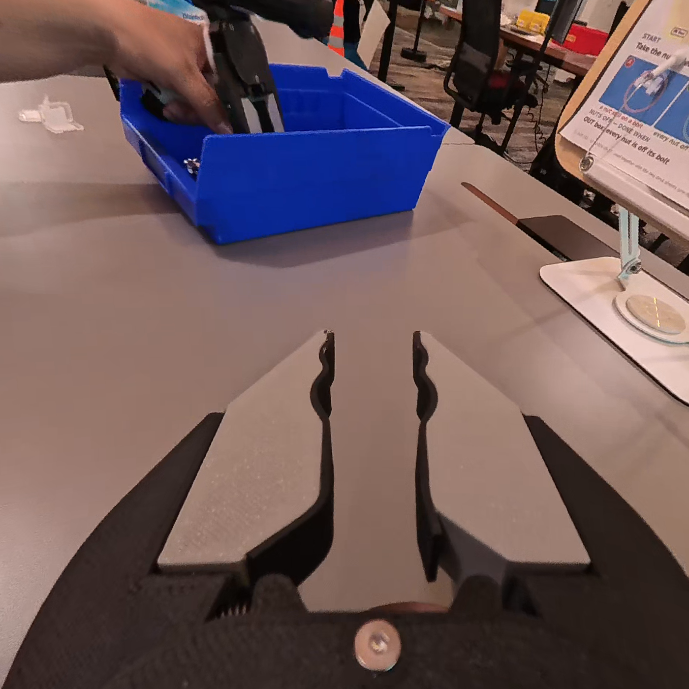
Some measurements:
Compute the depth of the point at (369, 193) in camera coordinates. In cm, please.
around 46.3 cm

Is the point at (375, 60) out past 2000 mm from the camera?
yes

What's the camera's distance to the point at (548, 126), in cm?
around 414.3 cm

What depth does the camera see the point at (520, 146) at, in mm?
around 3606 mm

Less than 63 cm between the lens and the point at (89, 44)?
yes

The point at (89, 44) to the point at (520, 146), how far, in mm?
around 4014 mm

